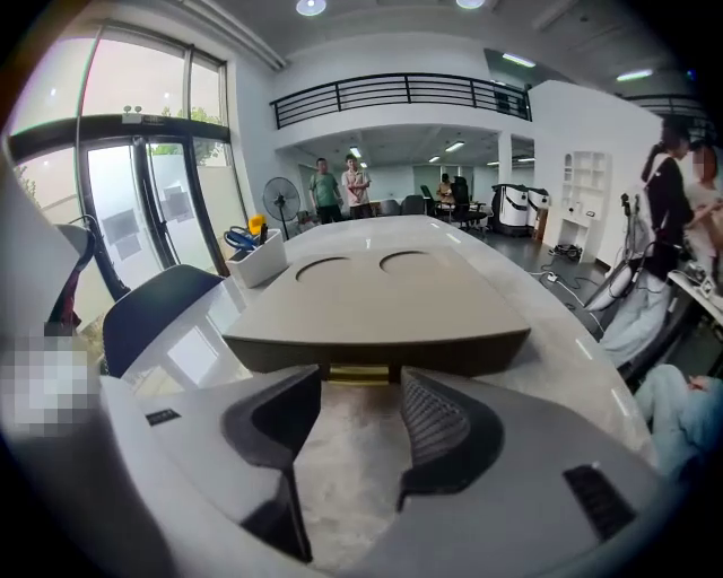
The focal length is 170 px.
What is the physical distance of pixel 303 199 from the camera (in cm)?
461.8

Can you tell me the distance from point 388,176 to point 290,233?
13.868ft

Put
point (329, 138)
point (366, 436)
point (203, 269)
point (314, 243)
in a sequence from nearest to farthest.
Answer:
point (366, 436) < point (314, 243) < point (203, 269) < point (329, 138)

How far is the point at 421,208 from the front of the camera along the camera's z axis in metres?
2.711

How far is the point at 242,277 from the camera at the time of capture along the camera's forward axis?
29.9cm

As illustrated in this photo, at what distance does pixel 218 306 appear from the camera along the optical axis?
26.5 cm

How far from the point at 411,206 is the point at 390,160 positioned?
12.956 ft

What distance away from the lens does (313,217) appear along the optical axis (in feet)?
14.051

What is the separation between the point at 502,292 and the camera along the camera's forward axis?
0.639 feet

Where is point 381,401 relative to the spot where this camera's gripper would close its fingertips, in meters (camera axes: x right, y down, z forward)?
(0.023, 0.044, 0.021)

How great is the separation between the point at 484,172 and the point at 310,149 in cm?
651.2

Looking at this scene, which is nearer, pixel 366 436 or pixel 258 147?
pixel 366 436

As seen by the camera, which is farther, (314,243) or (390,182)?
(390,182)

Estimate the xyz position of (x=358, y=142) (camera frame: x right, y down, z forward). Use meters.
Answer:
(-0.107, -3.850, 3.789)

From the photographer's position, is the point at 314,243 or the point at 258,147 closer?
the point at 314,243

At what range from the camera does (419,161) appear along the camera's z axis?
16.864 feet

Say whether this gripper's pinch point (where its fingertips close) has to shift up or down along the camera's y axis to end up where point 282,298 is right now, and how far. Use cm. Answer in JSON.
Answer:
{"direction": "up", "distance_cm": 4.0}

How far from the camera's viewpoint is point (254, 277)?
318 millimetres

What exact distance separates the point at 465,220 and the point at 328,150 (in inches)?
172.94

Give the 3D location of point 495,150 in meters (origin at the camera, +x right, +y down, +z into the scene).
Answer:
(4.120, -4.210, 3.636)

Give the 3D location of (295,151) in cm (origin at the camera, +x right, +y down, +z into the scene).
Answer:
(-187.3, -374.5, 385.0)

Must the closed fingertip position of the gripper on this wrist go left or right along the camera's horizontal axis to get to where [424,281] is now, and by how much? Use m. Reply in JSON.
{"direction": "right", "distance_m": 0.066}

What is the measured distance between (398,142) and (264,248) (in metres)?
5.410

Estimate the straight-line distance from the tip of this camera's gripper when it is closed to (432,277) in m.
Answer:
0.114

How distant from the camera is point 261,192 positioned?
2786mm

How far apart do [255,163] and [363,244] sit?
3.641m

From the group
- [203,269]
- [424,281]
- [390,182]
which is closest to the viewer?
[424,281]
